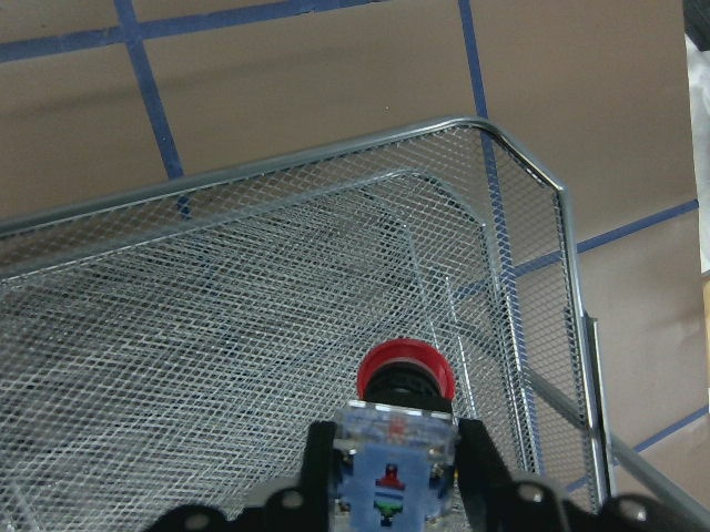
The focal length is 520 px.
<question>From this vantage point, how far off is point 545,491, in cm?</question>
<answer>Estimated at 11.3 cm.</answer>
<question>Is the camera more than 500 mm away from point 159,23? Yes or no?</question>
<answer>no</answer>
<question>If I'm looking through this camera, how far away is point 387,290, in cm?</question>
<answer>Around 38.8 cm.</answer>
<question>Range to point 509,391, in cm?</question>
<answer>Looks like 29.8 cm.</answer>
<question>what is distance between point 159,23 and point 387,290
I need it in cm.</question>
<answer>~23.3 cm</answer>
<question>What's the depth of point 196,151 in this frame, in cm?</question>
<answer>It's about 33.5 cm away.</answer>
